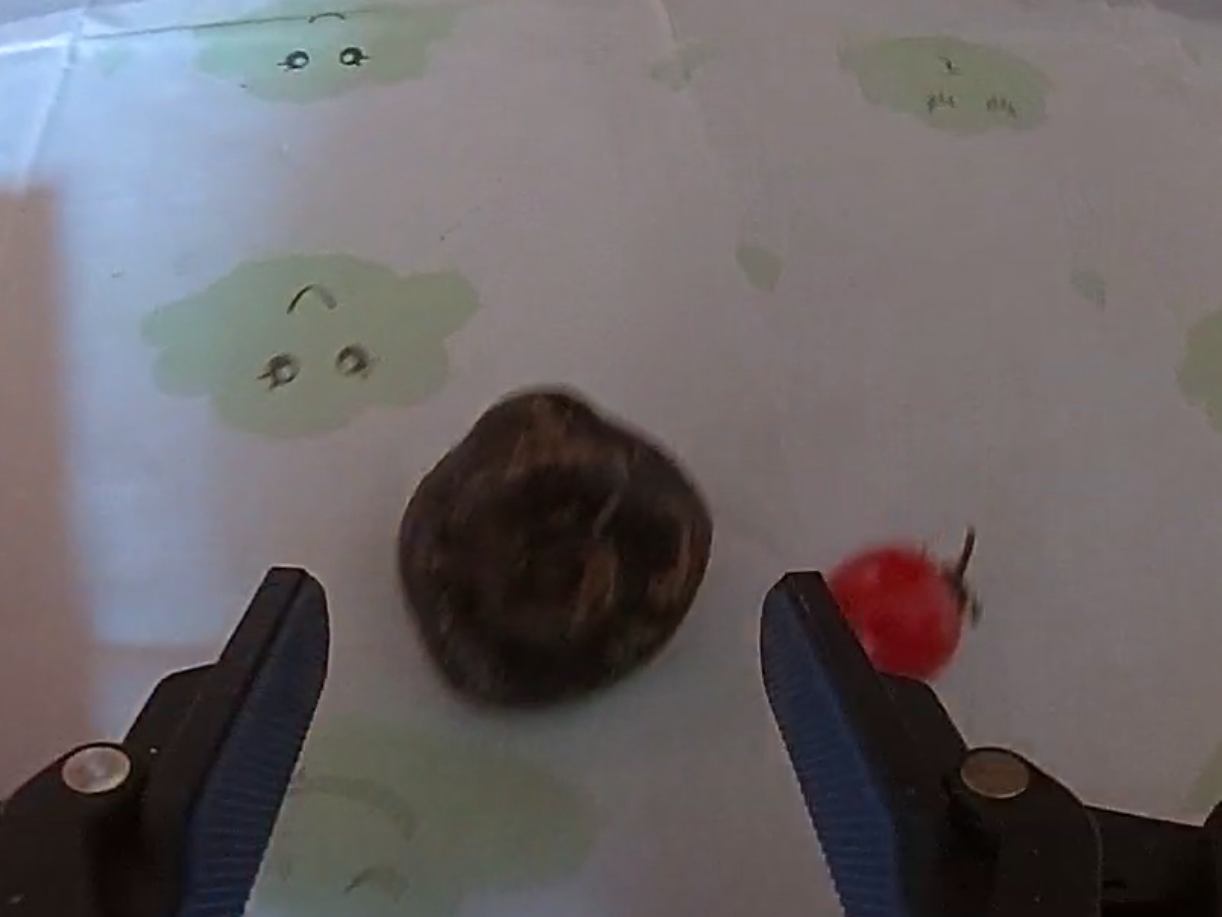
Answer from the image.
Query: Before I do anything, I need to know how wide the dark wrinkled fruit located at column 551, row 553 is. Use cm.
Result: Approx. 4.7 cm.
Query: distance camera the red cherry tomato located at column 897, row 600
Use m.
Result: Approx. 0.139 m.
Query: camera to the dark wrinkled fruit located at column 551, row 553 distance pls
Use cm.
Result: Approx. 13.2 cm.
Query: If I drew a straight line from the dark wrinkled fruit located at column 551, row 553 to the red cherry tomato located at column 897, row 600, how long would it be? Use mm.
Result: Approx. 57 mm.
